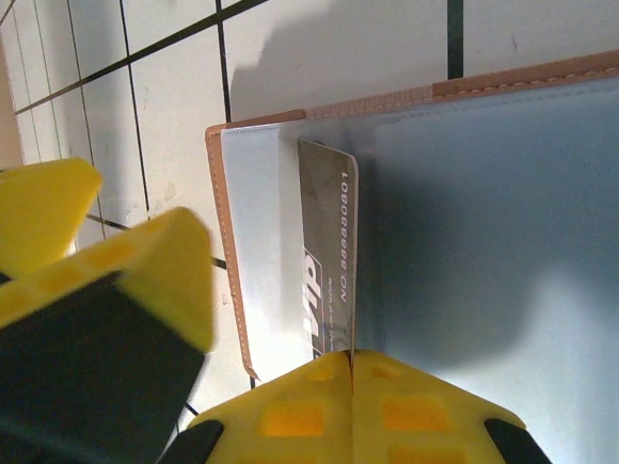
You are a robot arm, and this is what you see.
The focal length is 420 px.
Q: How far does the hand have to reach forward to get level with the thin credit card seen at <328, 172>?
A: Approximately 0.024 m.
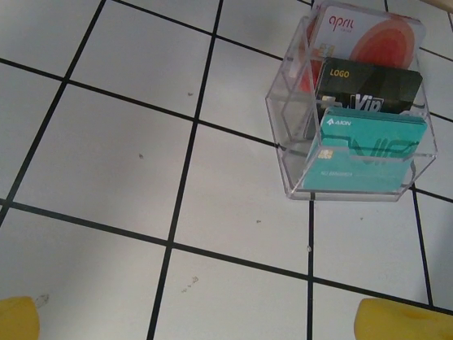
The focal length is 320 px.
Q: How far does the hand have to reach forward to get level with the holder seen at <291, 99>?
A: Approximately 0.179 m.
